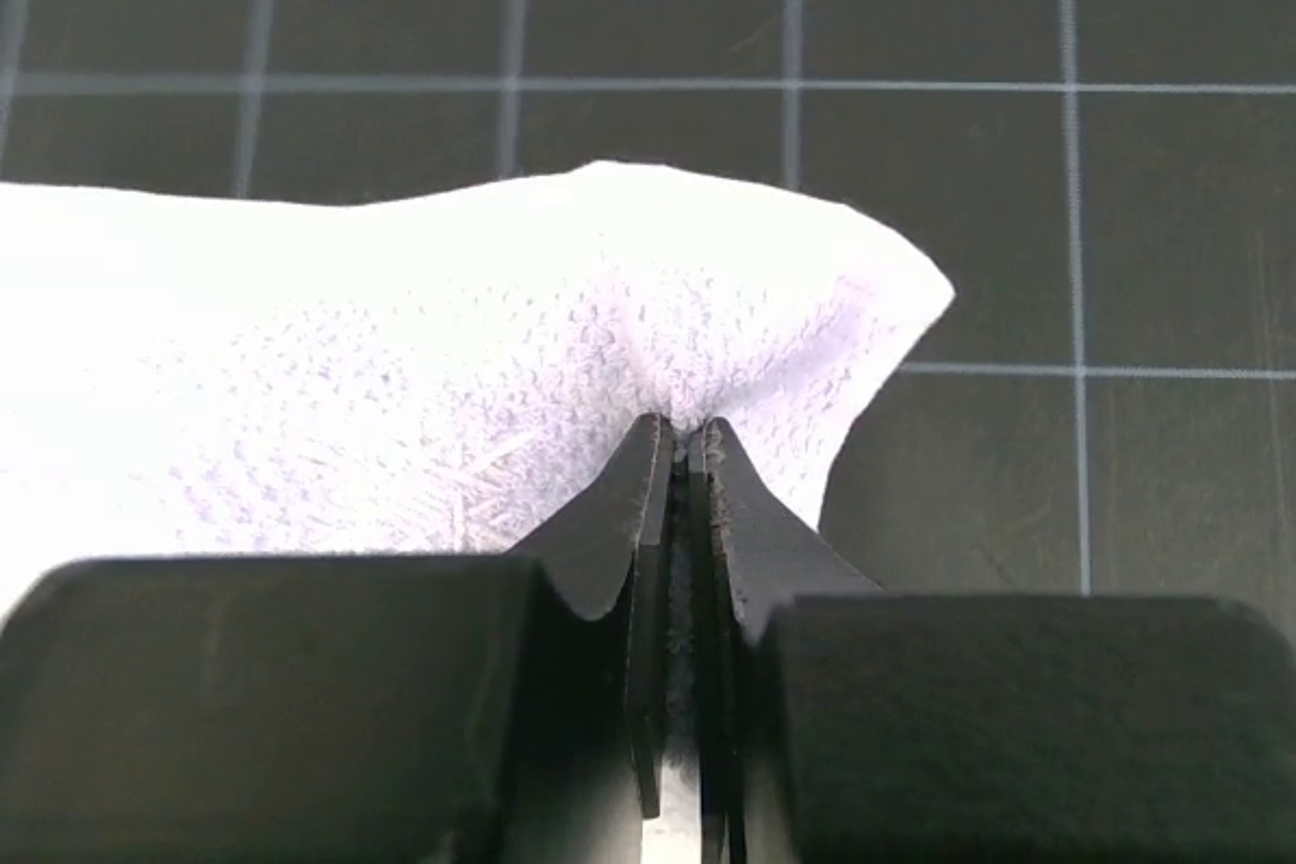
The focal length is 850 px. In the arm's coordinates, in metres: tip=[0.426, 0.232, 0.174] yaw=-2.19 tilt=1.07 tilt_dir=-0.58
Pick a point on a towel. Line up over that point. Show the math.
Towel: pixel (485, 309)
Spot straight below the gripper: (721, 477)
Offset right in the image ≈ -0.041 m
Offset up in the image ≈ 0.028 m
Image right, in the arm's axes = (cos(yaw), sin(yaw)) = (cos(-2.19), sin(-2.19)) = (-0.580, -0.814)
Image up, in the arm's axes = (-sin(yaw), cos(yaw)) = (0.814, -0.580)
Move = offset right × image right + offset up × image up = -0.041 × (-0.580, -0.814) + 0.028 × (0.814, -0.580) = (0.047, 0.017) m
Target = tip + move = (0.426, 0.232) + (0.047, 0.017) = (0.473, 0.249) m
Distance to move = √(0.047² + 0.017²) = 0.050 m
Lined up to begin with (within 0.02 m)? 0.050 ≥ 0.02, so no
